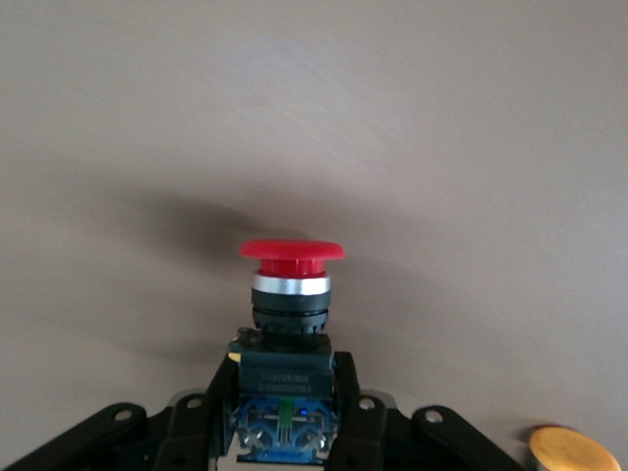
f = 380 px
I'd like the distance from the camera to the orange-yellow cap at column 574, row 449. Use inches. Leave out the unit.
7.7
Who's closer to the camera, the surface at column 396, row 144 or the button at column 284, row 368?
button at column 284, row 368
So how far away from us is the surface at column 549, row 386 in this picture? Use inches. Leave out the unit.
8.1
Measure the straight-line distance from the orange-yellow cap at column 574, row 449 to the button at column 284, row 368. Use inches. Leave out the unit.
6.8
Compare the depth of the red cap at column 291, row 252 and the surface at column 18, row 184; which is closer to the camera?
red cap at column 291, row 252
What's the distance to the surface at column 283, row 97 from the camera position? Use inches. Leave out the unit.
6.6
